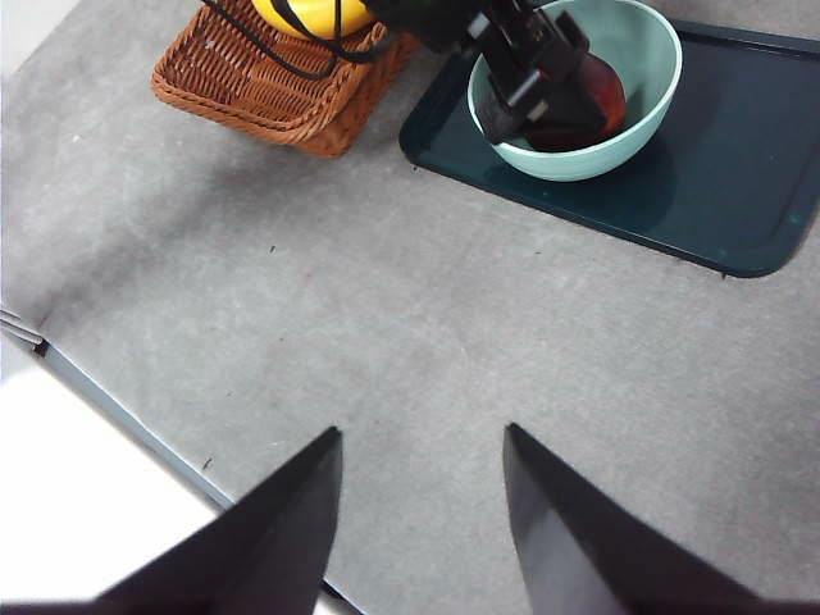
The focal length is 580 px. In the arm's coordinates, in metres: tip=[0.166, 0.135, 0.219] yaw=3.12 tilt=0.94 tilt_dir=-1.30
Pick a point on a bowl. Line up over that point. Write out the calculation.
Bowl: pixel (631, 35)
Where the gripper would land: (564, 552)
Gap right in the image ≈ 0.079 m
Gap up in the image ≈ 0.281 m
Image right, in the arm's axes = (cos(yaw), sin(yaw)) = (cos(3.12), sin(3.12)) = (-1.000, 0.022)
Image up, in the arm's axes = (-sin(yaw), cos(yaw)) = (-0.022, -1.000)
Move = gap right × image right + gap up × image up = 0.079 × (-1.000, 0.022) + 0.281 × (-0.022, -1.000) = (-0.085, -0.279) m
Goal = tip + move = (0.166, 0.135) + (-0.085, -0.279) = (0.081, -0.144) m
Distance to move = √((-0.085)² + (-0.279)²) = 0.292 m
Lined up before moving (within 0.02 m)? 0.292 ≥ 0.02, so no
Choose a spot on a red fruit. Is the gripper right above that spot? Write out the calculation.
Red fruit: pixel (598, 77)
Where the gripper would land: (564, 552)
Gap right in the image ≈ 0.056 m
Gap up in the image ≈ 0.240 m
Image right, in the arm's axes = (cos(yaw), sin(yaw)) = (cos(3.12), sin(3.12)) = (-1.000, 0.022)
Image up, in the arm's axes = (-sin(yaw), cos(yaw)) = (-0.022, -1.000)
Move = gap right × image right + gap up × image up = 0.056 × (-1.000, 0.022) + 0.240 × (-0.022, -1.000) = (-0.061, -0.239) m
Goal = tip + move = (0.166, 0.135) + (-0.061, -0.239) = (0.105, -0.104) m
Distance to move = √((-0.061)² + (-0.239)²) = 0.247 m
Lined up (within 0.02 m)? 0.247 ≥ 0.02, so no
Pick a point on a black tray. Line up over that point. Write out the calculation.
Black tray: pixel (721, 188)
Where the gripper would land: (564, 552)
Gap right in the image ≈ 0.112 m
Gap up in the image ≈ 0.189 m
Image right, in the arm's axes = (cos(yaw), sin(yaw)) = (cos(3.12), sin(3.12)) = (-1.000, 0.022)
Image up, in the arm's axes = (-sin(yaw), cos(yaw)) = (-0.022, -1.000)
Move = gap right × image right + gap up × image up = 0.112 × (-1.000, 0.022) + 0.189 × (-0.022, -1.000) = (-0.116, -0.187) m
Goal = tip + move = (0.166, 0.135) + (-0.116, -0.187) = (0.050, -0.052) m
Distance to move = √((-0.116)² + (-0.187)²) = 0.220 m
Lined up before moving (within 0.02 m)? 0.220 ≥ 0.02, so no
